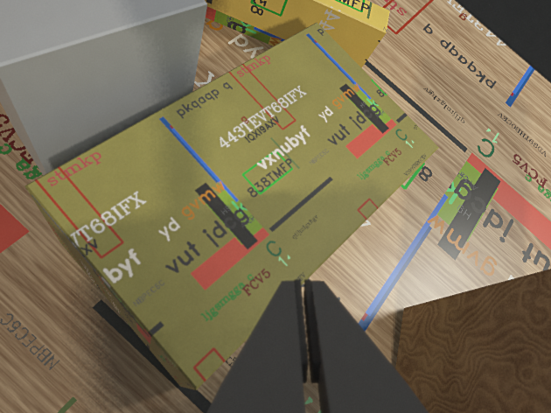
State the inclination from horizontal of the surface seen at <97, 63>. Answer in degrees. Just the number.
90
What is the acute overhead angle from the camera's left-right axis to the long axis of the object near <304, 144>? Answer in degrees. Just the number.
44
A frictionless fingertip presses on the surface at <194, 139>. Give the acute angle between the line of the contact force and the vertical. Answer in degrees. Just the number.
0
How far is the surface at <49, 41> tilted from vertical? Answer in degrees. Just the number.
90
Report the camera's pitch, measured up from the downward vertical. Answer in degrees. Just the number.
28
